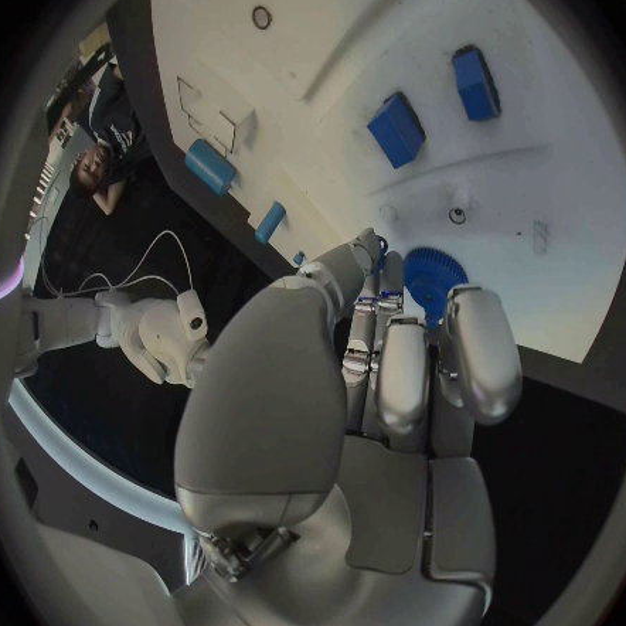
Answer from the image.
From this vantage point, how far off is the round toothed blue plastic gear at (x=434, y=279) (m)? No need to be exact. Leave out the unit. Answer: 0.13
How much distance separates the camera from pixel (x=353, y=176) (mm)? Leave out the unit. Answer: 119
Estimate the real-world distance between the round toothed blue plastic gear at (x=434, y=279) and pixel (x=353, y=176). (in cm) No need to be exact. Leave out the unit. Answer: 9
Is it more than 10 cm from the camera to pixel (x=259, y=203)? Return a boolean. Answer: True
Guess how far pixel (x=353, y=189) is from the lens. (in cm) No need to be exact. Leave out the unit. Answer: 13
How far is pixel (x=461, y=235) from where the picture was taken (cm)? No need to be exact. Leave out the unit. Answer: 10
